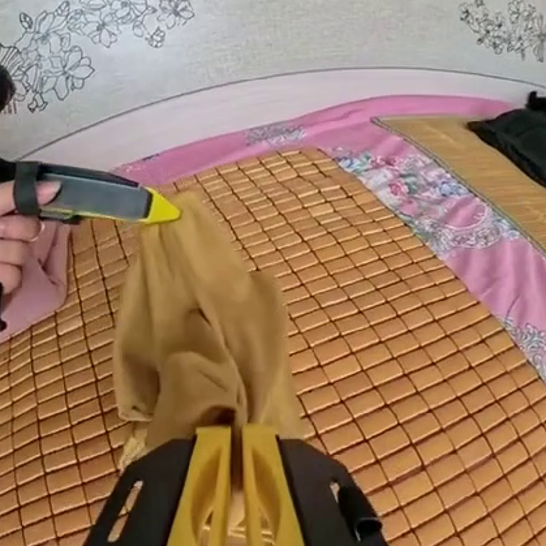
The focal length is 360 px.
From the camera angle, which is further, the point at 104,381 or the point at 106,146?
the point at 106,146

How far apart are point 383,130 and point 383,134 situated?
21mm

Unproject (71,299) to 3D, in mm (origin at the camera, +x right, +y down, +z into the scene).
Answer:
(-270, 18, 454)

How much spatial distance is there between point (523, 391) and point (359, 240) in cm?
27.7

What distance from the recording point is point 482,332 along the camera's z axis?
1.301ft

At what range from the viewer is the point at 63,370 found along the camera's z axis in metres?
0.371

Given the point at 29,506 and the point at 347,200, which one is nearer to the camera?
the point at 29,506

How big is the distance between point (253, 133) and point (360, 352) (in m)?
0.543

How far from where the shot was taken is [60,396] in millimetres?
345

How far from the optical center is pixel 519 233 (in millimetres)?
553

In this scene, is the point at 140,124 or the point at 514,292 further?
the point at 140,124

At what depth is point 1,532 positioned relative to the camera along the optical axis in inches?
9.13

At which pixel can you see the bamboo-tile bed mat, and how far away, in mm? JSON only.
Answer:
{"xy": [438, 465], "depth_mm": 285}

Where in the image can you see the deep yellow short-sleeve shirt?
[194,335]

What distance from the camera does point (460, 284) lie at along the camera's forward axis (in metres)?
0.451

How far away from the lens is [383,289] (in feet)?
1.446

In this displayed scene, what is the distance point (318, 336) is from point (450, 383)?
0.486ft

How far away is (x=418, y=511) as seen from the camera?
255 mm

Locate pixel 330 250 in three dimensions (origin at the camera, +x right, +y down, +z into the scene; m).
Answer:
(0.074, -0.031, 0.492)
